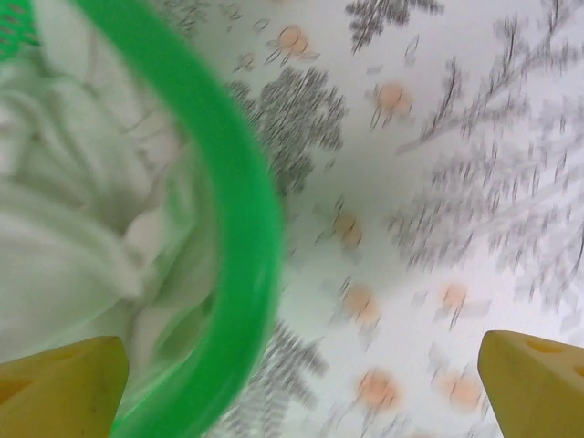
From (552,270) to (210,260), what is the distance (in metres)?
0.155

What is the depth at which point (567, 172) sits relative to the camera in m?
0.137

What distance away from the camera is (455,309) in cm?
15.4

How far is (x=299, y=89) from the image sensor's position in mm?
176

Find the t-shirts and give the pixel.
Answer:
(73, 210)

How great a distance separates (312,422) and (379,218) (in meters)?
0.111

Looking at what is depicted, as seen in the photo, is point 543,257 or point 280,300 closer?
point 543,257

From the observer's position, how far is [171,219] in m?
0.187

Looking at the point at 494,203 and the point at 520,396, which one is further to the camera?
the point at 494,203

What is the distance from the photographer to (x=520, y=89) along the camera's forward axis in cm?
14.1

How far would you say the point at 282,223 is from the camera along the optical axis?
0.183m

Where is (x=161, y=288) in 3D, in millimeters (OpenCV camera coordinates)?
(-72, 37, 190)

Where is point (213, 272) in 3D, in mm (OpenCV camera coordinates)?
(-43, 28, 188)

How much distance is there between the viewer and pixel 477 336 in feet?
0.497

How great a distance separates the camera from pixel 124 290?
185mm

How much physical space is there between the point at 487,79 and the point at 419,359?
0.408ft

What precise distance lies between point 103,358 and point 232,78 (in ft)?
0.498

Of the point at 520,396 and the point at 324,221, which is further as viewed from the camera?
the point at 324,221
